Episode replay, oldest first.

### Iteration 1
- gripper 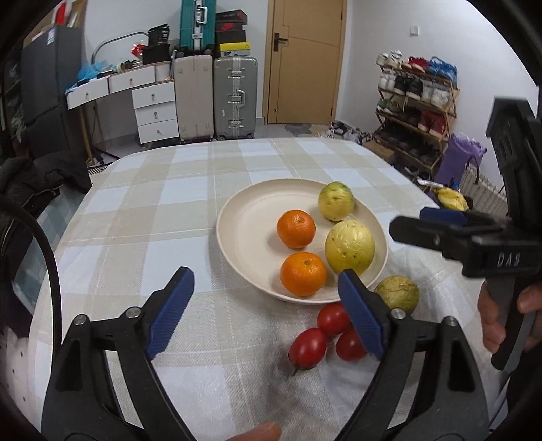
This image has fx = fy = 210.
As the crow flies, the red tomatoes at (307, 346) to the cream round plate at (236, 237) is 159 mm.
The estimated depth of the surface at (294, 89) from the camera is 2229 mm.
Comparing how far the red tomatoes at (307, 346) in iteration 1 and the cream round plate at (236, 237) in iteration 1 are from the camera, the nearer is the red tomatoes.

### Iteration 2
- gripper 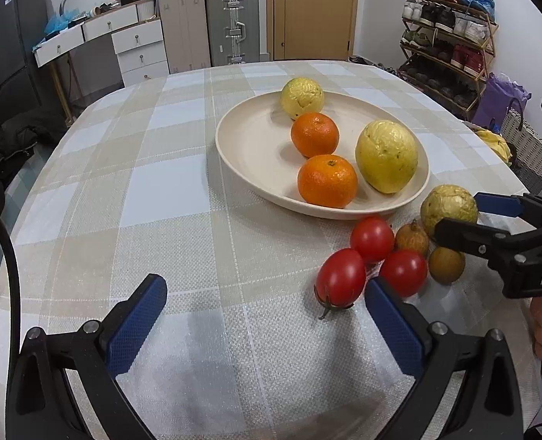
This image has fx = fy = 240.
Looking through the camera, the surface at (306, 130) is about 201 mm away.
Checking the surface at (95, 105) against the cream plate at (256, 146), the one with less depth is the cream plate at (256, 146).
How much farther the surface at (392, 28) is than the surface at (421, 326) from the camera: 1436 mm.
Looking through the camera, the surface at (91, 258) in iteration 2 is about 160 mm away.
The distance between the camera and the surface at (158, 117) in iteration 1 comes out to 1608 mm.
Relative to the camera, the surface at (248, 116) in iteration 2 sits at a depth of 262 mm.
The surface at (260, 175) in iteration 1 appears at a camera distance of 403 mm.
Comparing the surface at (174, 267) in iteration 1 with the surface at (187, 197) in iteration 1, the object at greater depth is the surface at (187, 197) in iteration 1.
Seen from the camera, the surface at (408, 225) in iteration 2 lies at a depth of 159 mm.
